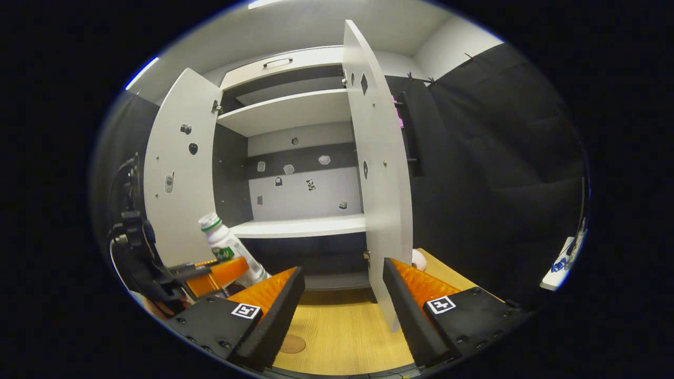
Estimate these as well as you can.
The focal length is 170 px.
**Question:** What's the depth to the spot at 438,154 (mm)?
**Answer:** about 882 millimetres

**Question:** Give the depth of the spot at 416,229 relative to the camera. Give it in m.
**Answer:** about 0.915 metres

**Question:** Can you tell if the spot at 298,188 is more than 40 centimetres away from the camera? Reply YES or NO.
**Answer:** YES

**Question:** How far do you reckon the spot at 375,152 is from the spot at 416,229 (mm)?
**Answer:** about 826 millimetres

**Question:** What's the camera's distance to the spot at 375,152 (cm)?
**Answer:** about 27.7 centimetres

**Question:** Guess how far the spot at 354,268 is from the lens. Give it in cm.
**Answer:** about 68.3 centimetres

